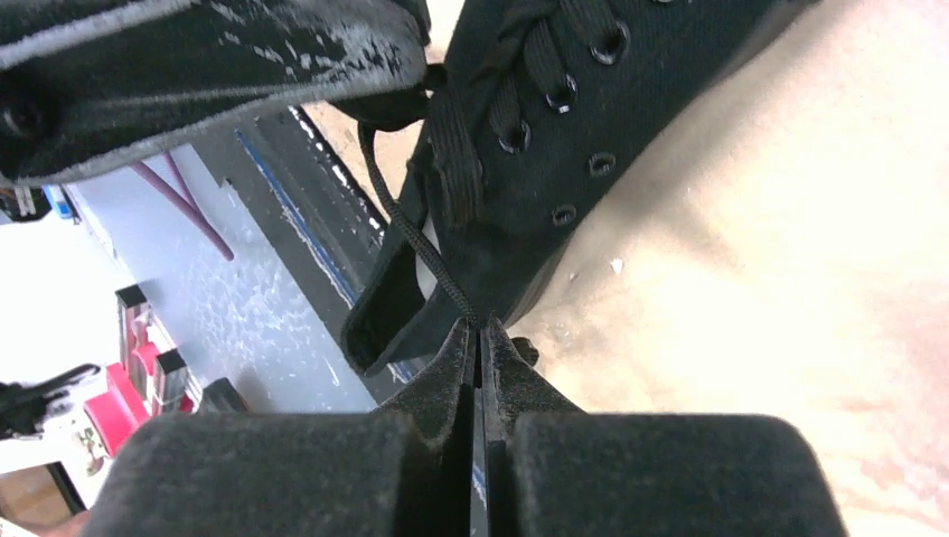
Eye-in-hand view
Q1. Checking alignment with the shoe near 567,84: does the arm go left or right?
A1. Looks like right.

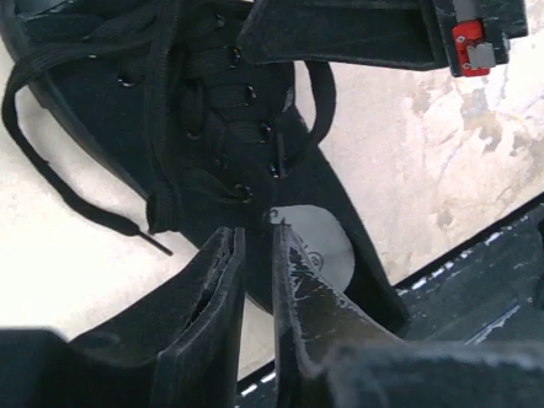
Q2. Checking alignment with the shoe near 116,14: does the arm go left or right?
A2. Looks like left.

